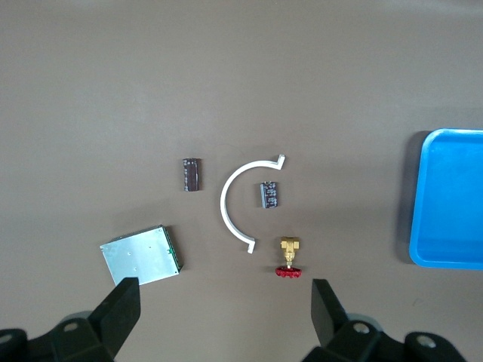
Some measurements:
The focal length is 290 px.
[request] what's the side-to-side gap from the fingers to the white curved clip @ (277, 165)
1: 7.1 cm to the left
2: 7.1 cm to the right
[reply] 2
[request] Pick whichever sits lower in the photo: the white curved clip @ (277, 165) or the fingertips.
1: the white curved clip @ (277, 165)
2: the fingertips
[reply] 2
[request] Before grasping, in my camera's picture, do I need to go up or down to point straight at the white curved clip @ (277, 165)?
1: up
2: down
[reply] 1
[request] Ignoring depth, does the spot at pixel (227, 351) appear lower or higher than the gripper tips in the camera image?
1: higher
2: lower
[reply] 2
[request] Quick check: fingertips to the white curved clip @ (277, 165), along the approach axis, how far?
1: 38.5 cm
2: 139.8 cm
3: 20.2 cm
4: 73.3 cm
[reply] 1
